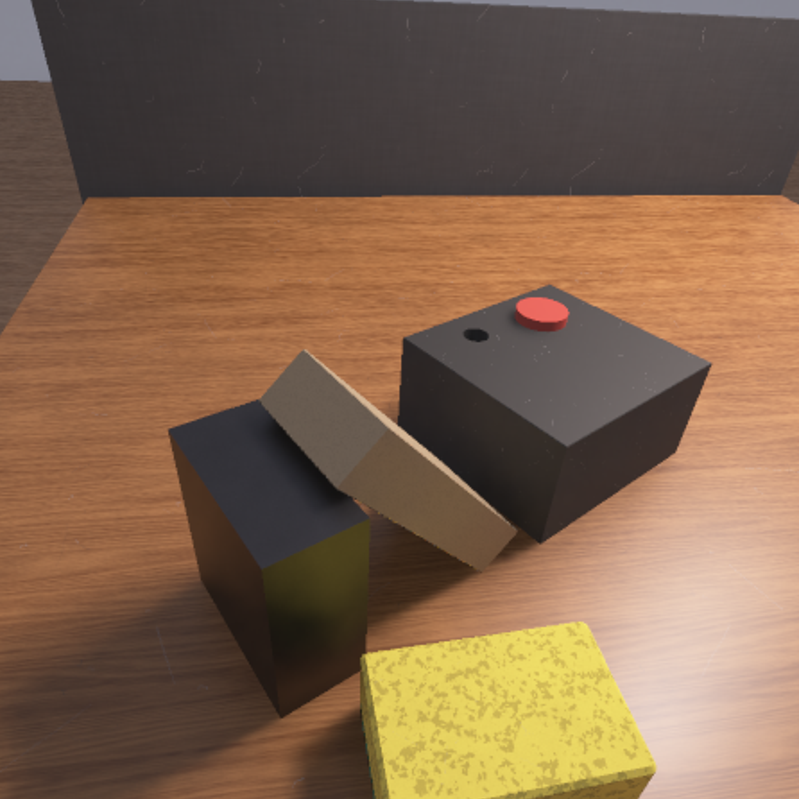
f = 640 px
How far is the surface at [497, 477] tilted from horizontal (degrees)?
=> Approx. 90°.
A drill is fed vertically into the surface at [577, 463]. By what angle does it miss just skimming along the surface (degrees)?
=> Approx. 0°.
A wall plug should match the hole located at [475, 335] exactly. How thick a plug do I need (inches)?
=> Approx. 0.7 inches.
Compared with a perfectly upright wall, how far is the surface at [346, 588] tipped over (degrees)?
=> Approx. 0°.
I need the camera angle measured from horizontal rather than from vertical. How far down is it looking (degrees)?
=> Approx. 35°.
